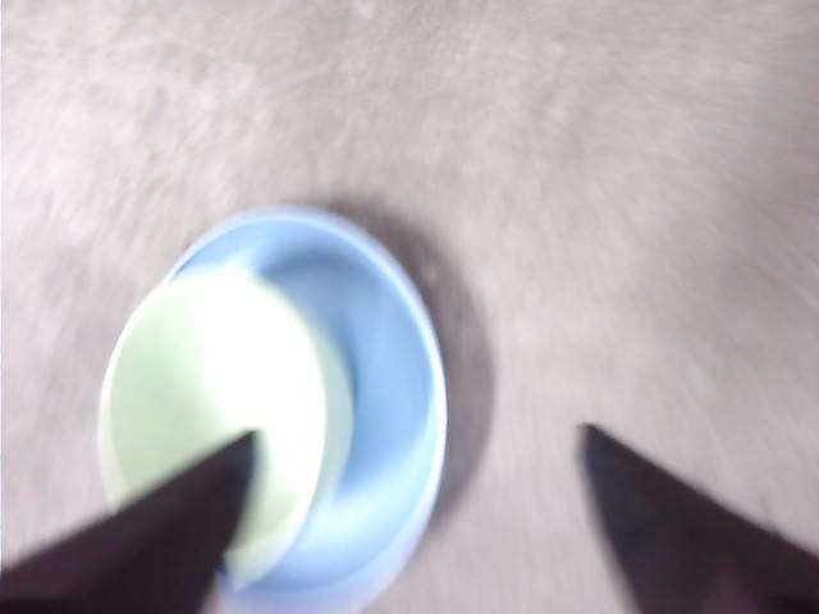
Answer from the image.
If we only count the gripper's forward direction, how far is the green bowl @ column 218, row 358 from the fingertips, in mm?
160 millimetres in the pointing direction.

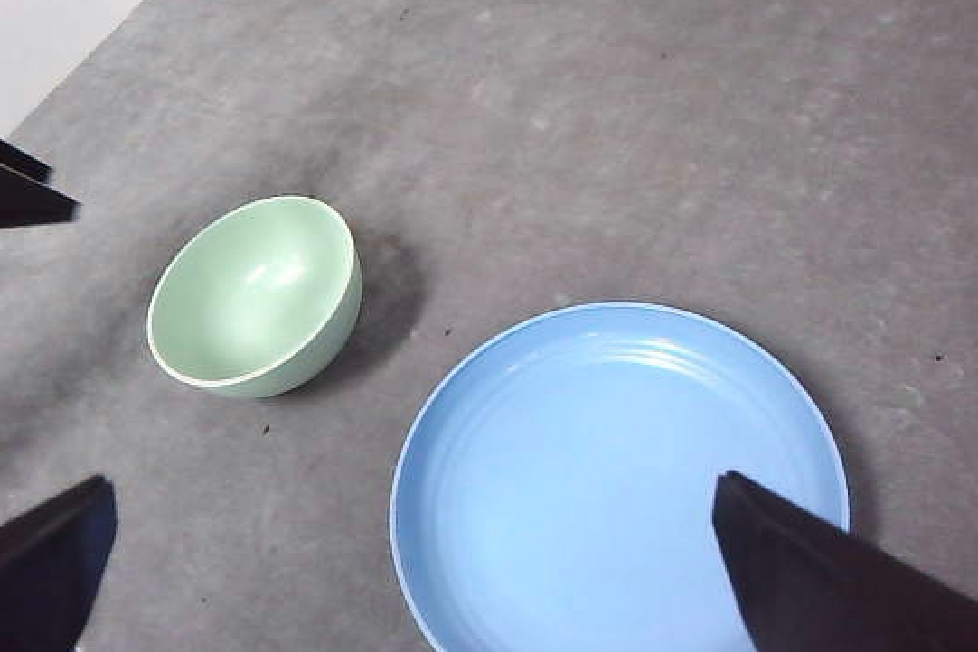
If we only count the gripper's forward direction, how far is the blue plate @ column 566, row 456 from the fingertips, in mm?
240 millimetres in the pointing direction.

